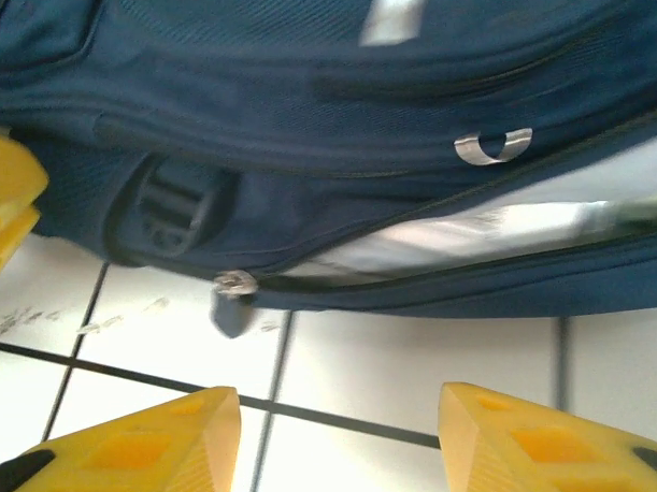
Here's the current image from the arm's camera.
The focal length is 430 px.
* **point (91, 438) distance from lens:** 7 cm.
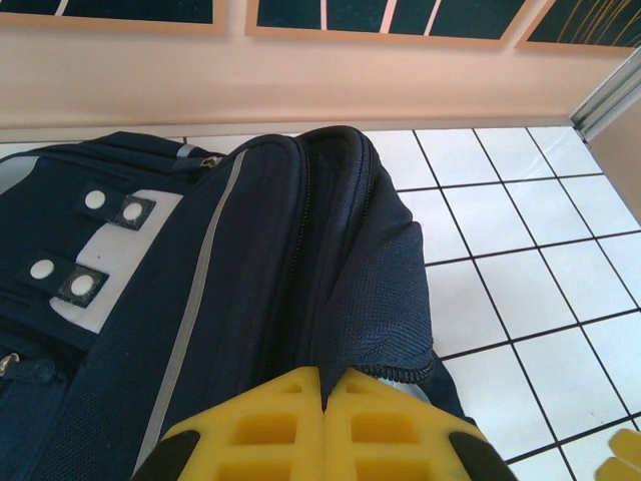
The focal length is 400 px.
* **point (611, 430) distance from lens:** 39 cm.
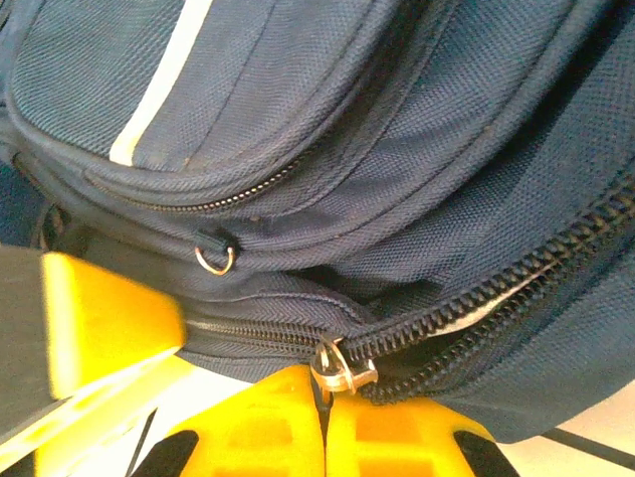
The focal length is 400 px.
* **point (388, 43) distance from lens:** 8 cm.
